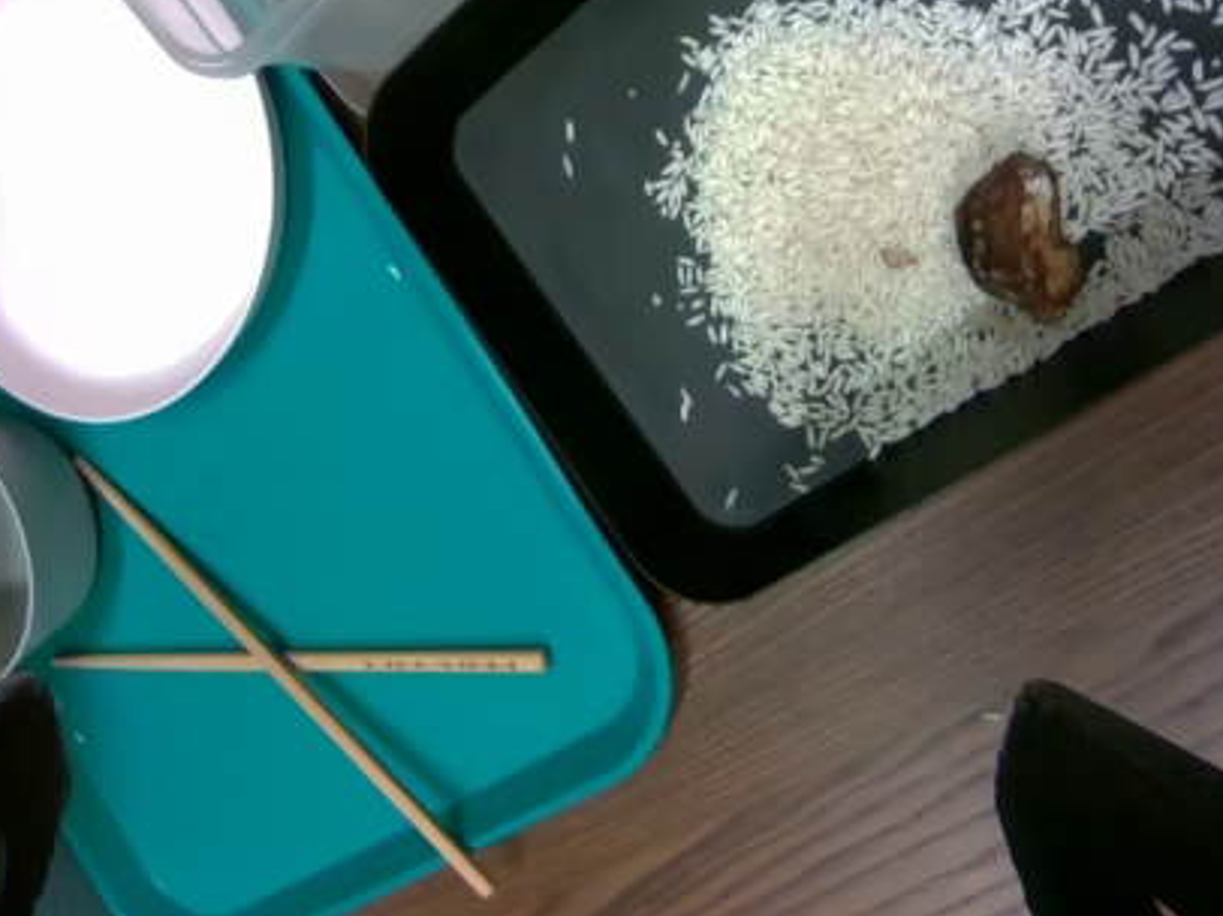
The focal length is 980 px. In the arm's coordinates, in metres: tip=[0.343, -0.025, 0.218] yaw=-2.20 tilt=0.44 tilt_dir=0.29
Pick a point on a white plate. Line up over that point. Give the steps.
White plate: at (91, 170)
Where the gripper would land: (785, 375)
Error right in the image ≈ -0.270 m
Error up in the image ≈ 0.065 m
Image right, in the arm's axes = (cos(yaw), sin(yaw)) = (cos(-2.20), sin(-2.20)) = (-0.589, -0.808)
Image up, in the arm's axes = (-sin(yaw), cos(yaw)) = (0.808, -0.589)
Move = error right × image right + error up × image up = -0.270 × (-0.589, -0.808) + 0.065 × (0.808, -0.589) = (0.212, 0.180) m
Goal = tip + move = (0.343, -0.025) + (0.212, 0.180) = (0.555, 0.155) m
Length of the move = √(0.212² + 0.180²) = 0.278 m
Lined up before moving (within 0.02 m)? 0.278 ≥ 0.02, so no
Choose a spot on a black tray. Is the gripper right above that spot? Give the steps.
Black tray: at (712, 558)
Where the gripper would land: (785, 375)
Error right in the image ≈ -0.019 m
Error up in the image ≈ -0.059 m
Image right, in the arm's axes = (cos(yaw), sin(yaw)) = (cos(-2.20), sin(-2.20)) = (-0.589, -0.808)
Image up, in the arm's axes = (-sin(yaw), cos(yaw)) = (0.808, -0.589)
Move = error right × image right + error up × image up = -0.019 × (-0.589, -0.808) + (-0.059) × (0.808, -0.589) = (-0.036, 0.050) m
Goal = tip + move = (0.343, -0.025) + (-0.036, 0.050) = (0.307, 0.025) m
Length of the move = √((-0.036)² + 0.050²) = 0.062 m
Lined up (within 0.02 m)? 0.062 ≥ 0.02, so no
